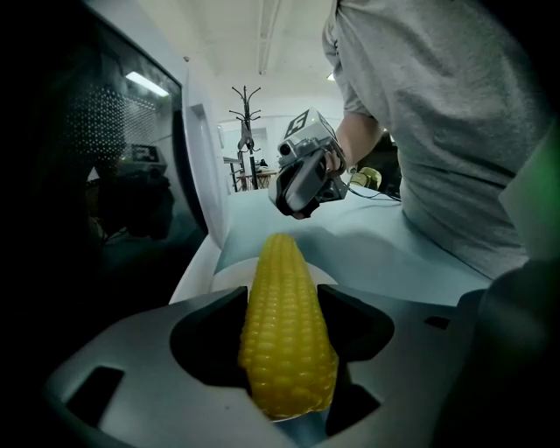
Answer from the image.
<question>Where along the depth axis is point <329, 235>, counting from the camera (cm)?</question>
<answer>Point <329, 235> lies at roughly 22.0 centimetres from the camera.</answer>
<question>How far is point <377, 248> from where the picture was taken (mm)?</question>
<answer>Along the camera's viewing axis, point <377, 248> is 174 millimetres out.</answer>
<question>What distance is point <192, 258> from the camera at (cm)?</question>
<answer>Measured from the camera, point <192, 258> is 11.6 centimetres away.</answer>
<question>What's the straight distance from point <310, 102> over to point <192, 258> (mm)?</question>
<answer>From point <310, 102> to point <192, 258> it is 4654 millimetres.</answer>
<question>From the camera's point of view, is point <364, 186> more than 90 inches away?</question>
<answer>No.</answer>
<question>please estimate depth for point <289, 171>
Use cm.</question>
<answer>Point <289, 171> sits 18.7 centimetres from the camera.</answer>
